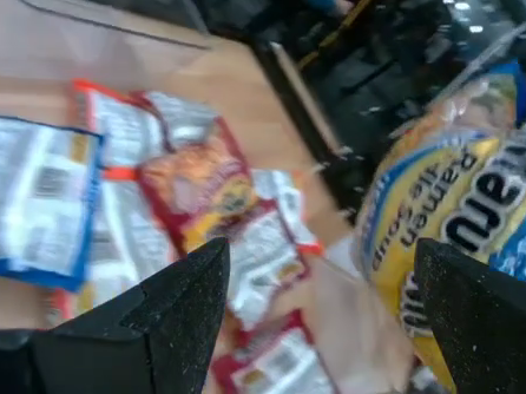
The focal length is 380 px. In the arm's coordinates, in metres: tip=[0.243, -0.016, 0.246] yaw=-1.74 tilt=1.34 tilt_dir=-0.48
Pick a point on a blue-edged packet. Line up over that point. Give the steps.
Blue-edged packet: at (0, 205)
Spot straight below the gripper: left of the image
Offset right in the image ≈ -0.050 m (as if seen from straight overhead; perspective puts the point's pixel right of the landing spot)
Offset up in the image ≈ 0.107 m
Image right, in the arm's axes = (cos(yaw), sin(yaw)) = (cos(-1.74), sin(-1.74)) = (-0.168, -0.986)
Image up, in the arm's axes = (-sin(yaw), cos(yaw)) = (0.986, -0.168)
Move = offset right × image right + offset up × image up = -0.050 × (-0.168, -0.986) + 0.107 × (0.986, -0.168) = (0.114, 0.031) m
Target = tip + move = (0.243, -0.016) + (0.114, 0.031) = (0.357, 0.015) m
Distance to move = √(0.114² + 0.031²) = 0.118 m
Lined up before the move (within 0.02 m)? 0.118 ≥ 0.02, so no
